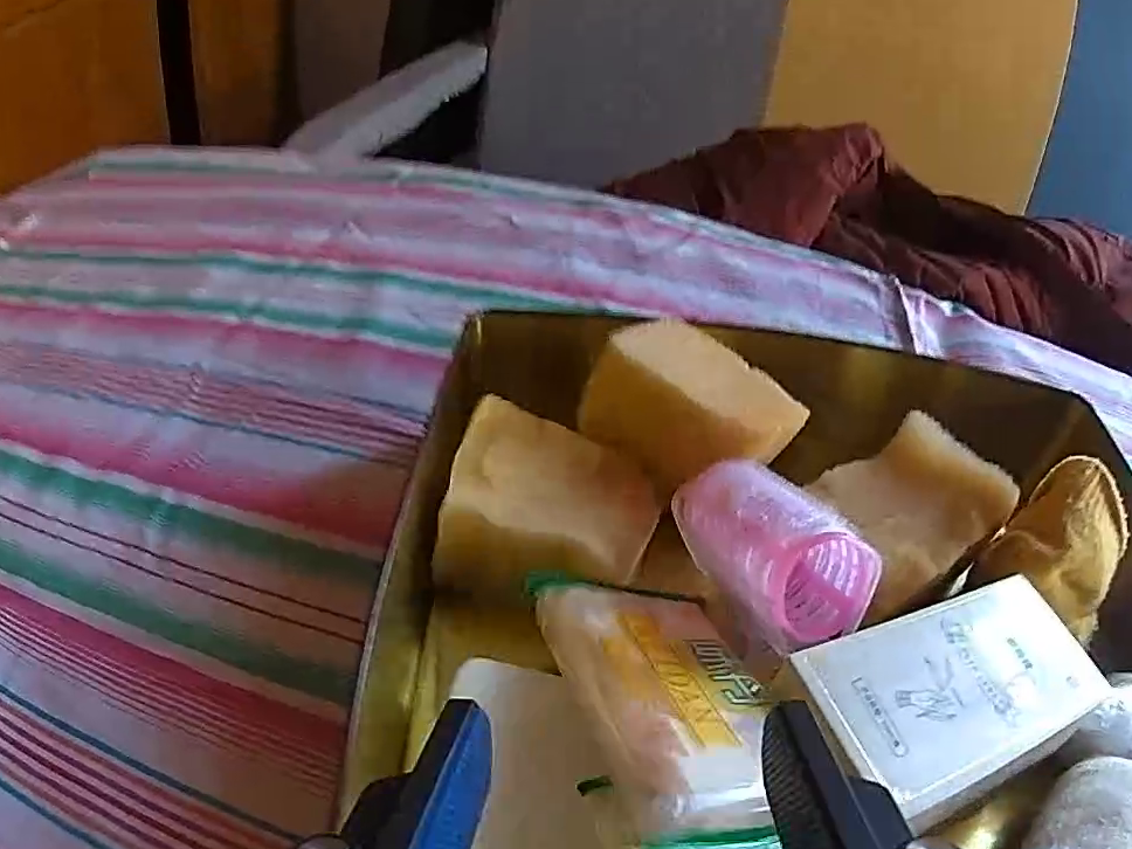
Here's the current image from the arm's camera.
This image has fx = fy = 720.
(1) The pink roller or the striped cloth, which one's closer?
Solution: The pink roller
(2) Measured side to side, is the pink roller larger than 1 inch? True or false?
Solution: True
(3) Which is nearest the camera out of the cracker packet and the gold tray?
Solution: The cracker packet
